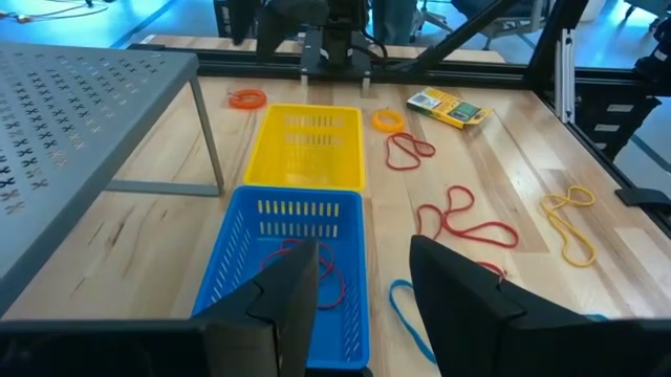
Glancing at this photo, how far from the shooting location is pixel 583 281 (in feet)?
1.038

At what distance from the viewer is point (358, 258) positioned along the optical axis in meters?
0.259

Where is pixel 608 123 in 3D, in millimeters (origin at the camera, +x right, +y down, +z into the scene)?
(518, -132, 642)

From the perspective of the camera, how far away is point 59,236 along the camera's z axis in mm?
148

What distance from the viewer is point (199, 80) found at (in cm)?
58.7

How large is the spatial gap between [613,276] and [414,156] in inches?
9.57

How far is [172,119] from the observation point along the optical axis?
1.601ft

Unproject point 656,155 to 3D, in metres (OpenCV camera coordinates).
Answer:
(1.844, -0.211, 1.942)

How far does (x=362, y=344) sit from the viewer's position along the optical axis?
8.14 inches

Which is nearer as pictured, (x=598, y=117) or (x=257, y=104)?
(x=257, y=104)

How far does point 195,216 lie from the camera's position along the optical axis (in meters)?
0.354

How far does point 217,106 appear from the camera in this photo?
523 mm

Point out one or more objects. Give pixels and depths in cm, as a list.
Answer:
- blue basket (343, 329): 26.8 cm

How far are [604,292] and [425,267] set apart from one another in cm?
31.7

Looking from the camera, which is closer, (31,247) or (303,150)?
(31,247)

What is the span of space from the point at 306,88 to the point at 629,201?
475 millimetres

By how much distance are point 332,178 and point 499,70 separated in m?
0.433

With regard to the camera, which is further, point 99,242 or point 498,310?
point 99,242
